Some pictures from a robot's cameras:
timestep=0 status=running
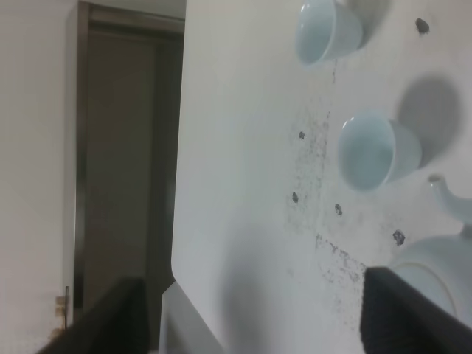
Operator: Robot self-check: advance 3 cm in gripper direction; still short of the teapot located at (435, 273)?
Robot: yes
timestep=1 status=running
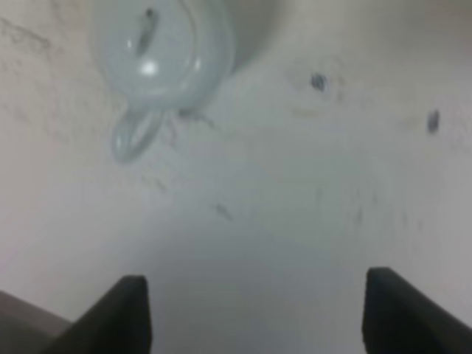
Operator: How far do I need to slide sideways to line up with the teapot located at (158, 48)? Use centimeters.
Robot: left by 3.8 cm
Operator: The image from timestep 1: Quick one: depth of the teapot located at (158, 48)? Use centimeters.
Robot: roughly 20.1 cm
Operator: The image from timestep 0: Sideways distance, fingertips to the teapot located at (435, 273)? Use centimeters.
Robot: right by 8.6 cm
